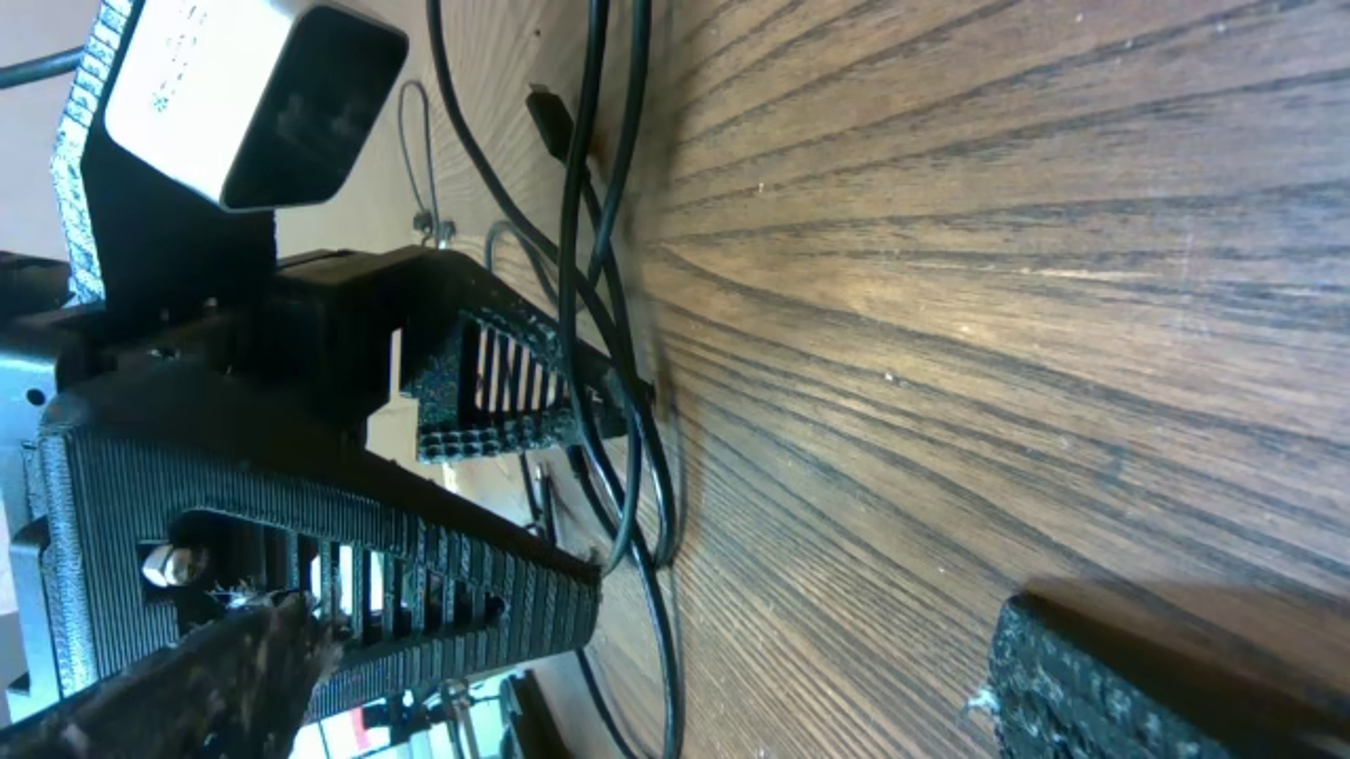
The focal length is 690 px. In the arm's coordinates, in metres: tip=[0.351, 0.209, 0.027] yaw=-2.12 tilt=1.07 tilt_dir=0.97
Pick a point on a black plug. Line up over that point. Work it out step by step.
Black plug: at (545, 106)
Going straight down, the gripper lands at: (904, 538)
Offset right in the picture: about -0.170 m
Offset up in the picture: about 0.066 m
Picture right, in the arm's axes = (cos(yaw), sin(yaw)) = (cos(-2.12), sin(-2.12)) = (-0.522, -0.853)
Picture up, in the arm's axes = (-sin(yaw), cos(yaw)) = (0.853, -0.522)
Move = offset right * picture right + offset up * picture up = -0.170 * (-0.522, -0.853) + 0.066 * (0.853, -0.522) = (0.145, 0.111) m
Goal = tip + move = (0.351, 0.209) + (0.145, 0.111) = (0.496, 0.320) m
Distance to move = sqrt(0.145^2 + 0.111^2) = 0.183 m
Lined up to begin with (within 0.02 m)? 0.183 >= 0.02, so no
